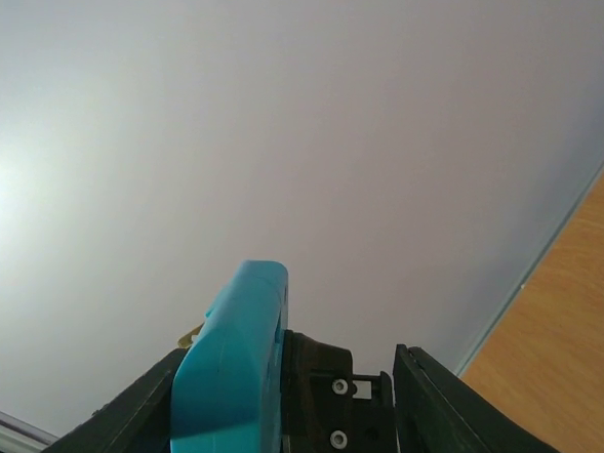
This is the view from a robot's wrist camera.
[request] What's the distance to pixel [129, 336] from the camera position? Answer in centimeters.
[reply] Somewhere near 60.9 centimeters.
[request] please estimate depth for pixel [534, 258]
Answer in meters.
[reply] Its depth is about 0.595 meters.
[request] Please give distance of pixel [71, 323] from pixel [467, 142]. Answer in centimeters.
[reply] Around 64.4 centimeters, point to point.
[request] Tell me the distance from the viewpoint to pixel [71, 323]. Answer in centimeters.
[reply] It's about 60.4 centimeters away.
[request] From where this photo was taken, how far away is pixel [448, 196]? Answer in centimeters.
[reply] About 58.6 centimeters.
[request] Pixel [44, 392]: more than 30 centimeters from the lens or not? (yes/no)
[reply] Yes.
